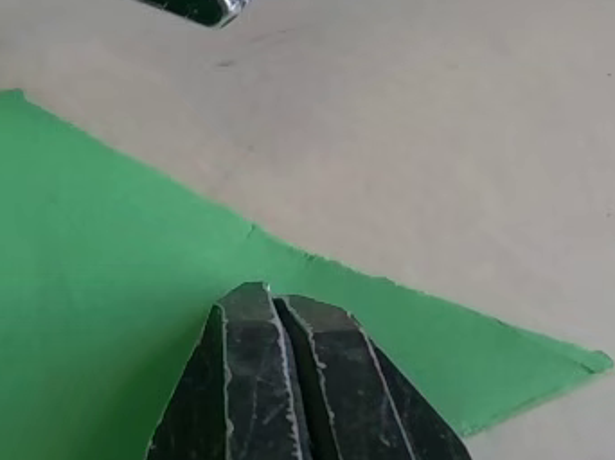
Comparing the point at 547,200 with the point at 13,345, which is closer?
the point at 13,345

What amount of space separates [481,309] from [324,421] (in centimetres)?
5.7

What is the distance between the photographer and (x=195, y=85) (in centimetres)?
13.5

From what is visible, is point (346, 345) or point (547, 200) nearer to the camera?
point (346, 345)

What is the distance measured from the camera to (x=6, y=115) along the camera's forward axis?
0.12m

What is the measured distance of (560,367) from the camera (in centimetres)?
11.3

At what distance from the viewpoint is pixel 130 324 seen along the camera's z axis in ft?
0.33

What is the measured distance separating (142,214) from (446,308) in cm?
5.1

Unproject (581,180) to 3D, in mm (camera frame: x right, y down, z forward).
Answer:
(52, -10, 142)

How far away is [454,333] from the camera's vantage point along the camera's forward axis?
11.3 centimetres

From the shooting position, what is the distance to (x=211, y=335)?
0.08 metres

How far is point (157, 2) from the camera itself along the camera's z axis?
102 millimetres

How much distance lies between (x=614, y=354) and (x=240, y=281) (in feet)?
0.20

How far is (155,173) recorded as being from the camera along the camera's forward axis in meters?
0.12

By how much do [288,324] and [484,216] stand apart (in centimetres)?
5.9

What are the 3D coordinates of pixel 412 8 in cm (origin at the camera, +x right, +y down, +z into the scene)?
(2.4, -5.1, 16.5)

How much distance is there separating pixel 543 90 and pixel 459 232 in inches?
1.91

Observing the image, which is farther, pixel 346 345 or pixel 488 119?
pixel 488 119

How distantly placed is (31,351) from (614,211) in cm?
10.6

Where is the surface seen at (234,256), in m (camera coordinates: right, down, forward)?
(-0.012, 0.004, 0.113)

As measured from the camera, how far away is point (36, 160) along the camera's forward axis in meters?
0.11

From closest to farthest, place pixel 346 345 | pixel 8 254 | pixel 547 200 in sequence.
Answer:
pixel 346 345
pixel 8 254
pixel 547 200

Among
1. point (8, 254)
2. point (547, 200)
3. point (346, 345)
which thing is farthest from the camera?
point (547, 200)
